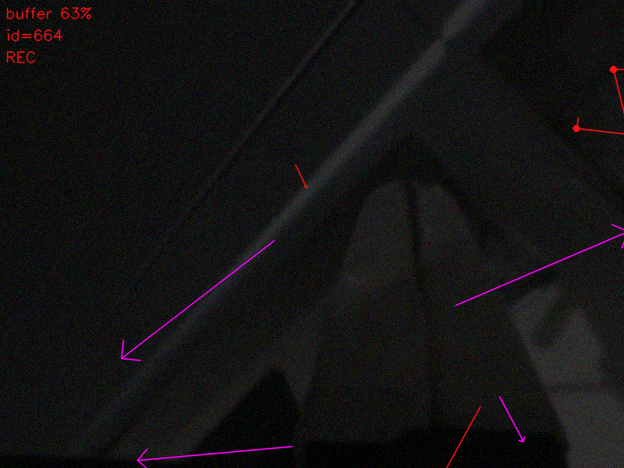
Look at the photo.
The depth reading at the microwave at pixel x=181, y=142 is 0.151 metres.
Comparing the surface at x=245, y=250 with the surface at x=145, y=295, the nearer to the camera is the surface at x=245, y=250.
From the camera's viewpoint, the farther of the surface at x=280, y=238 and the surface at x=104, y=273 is the surface at x=104, y=273.
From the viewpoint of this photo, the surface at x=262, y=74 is 0.128 metres away.
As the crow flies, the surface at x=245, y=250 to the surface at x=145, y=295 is 0.046 metres.
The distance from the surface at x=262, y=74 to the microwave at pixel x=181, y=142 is 0.038 metres.
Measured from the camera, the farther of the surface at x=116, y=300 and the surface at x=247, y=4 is the surface at x=116, y=300.
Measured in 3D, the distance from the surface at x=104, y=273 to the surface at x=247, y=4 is 0.101 metres.
